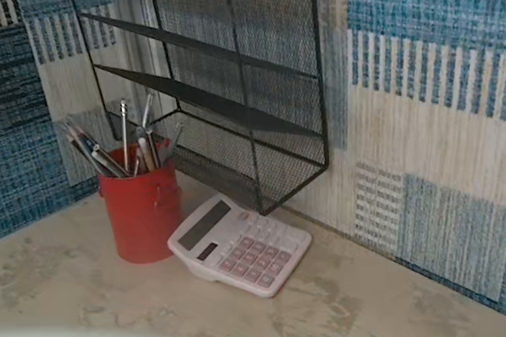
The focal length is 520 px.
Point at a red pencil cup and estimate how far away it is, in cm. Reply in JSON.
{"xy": [144, 200], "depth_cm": 61.9}
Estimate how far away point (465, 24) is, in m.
0.50
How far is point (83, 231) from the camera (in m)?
0.73
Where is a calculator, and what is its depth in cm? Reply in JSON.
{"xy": [241, 248], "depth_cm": 63.7}
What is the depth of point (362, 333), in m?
0.54
